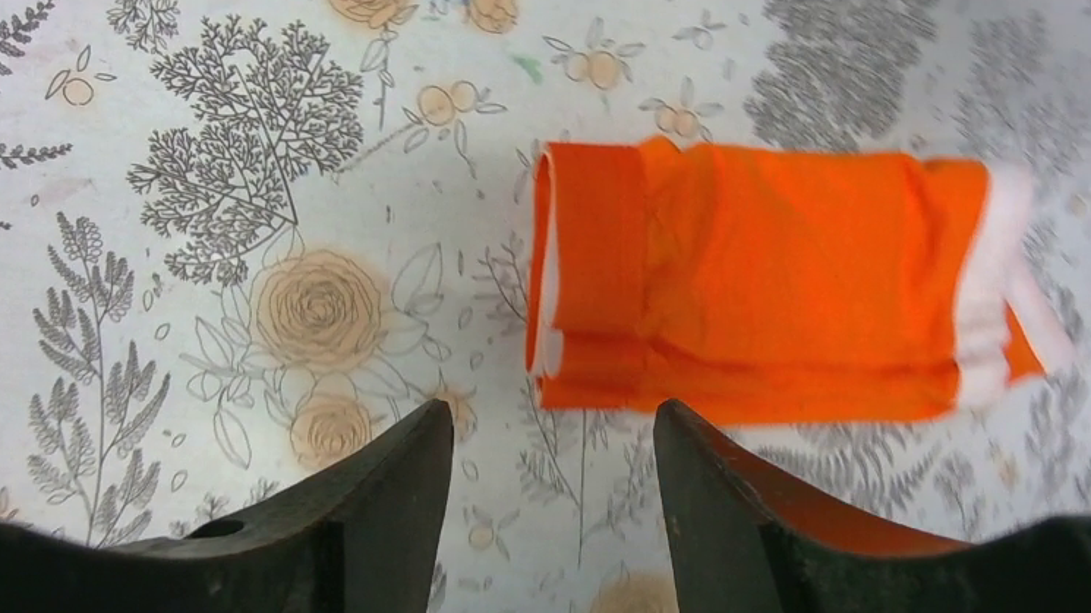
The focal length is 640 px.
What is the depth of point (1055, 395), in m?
0.309
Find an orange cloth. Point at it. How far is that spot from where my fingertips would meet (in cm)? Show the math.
Where the fingertips would meet: pixel (551, 414), depth ≈ 14.9 cm
Orange cloth: pixel (779, 286), depth ≈ 24.0 cm
Ahead = object depth − fingertip depth = 24.0 − 14.9 = 9.1 cm
Right of the fingertips ≈ 8.6 cm
Down from the fingertips ≈ -3.7 cm
Straight-line distance = √(ahead² + right² + down²) = √(9.1² + 8.6² + (-3.7)²) = 13.1 cm
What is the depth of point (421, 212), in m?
0.212
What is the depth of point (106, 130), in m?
0.183
